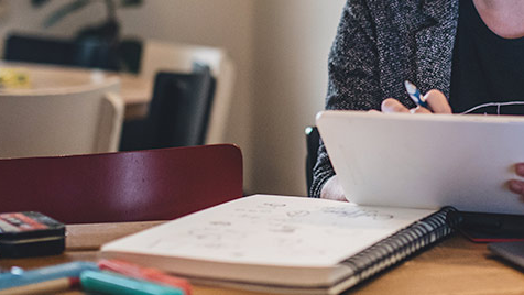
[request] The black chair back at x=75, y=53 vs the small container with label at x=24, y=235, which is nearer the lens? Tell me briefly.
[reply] Pretty sure it's the small container with label.
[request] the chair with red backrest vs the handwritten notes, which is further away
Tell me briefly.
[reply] It's the chair with red backrest.
